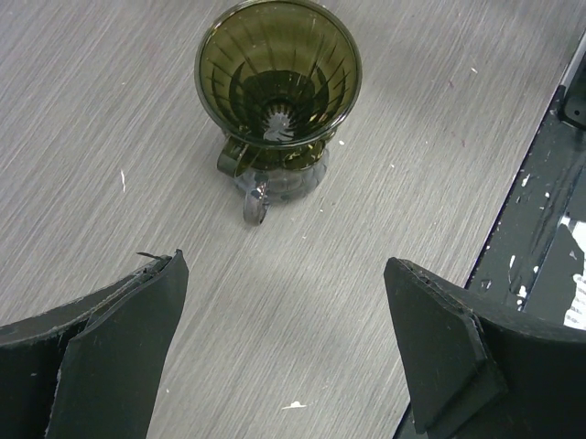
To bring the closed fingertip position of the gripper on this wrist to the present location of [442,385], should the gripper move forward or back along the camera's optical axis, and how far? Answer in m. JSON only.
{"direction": "back", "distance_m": 0.052}

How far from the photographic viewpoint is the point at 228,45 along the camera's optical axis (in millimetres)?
241

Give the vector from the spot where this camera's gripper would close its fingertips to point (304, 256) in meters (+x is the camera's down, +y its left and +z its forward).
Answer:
(0.018, -0.014, 0.227)

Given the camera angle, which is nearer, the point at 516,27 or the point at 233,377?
the point at 233,377

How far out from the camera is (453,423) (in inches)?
3.60

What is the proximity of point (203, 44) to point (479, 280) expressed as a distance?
34.5 centimetres

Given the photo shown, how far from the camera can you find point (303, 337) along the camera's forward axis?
1.192ft

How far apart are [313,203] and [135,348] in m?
0.30

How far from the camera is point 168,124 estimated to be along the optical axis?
15.50 inches

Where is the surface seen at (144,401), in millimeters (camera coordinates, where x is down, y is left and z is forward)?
(55, 46, 109)

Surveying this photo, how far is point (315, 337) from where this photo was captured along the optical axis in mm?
364

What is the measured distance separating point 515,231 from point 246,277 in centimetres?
29.6

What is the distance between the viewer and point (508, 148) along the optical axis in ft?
1.34

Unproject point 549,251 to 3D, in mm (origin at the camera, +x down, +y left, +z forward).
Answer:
(32, -278, 387)

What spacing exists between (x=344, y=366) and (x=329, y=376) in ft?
0.06

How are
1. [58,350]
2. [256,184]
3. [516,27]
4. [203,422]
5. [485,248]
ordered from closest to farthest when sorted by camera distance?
[58,350] → [256,184] → [203,422] → [485,248] → [516,27]

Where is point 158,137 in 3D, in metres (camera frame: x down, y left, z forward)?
(-0.092, 0.147, 0.391)

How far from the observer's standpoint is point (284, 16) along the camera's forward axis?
0.793 ft

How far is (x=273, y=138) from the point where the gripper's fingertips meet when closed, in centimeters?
17.2

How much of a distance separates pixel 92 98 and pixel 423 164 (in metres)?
0.37

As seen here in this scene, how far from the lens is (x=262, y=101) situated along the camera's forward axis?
29.1cm

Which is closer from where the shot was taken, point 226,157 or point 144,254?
point 226,157

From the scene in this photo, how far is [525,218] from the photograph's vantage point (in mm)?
393

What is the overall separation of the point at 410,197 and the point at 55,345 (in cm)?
37.2

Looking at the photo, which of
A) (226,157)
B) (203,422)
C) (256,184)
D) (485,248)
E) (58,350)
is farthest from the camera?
(485,248)

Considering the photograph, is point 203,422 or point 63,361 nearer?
point 63,361

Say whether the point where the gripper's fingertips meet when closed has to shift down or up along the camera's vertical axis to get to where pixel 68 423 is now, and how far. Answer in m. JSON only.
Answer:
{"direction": "down", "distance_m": 0.023}
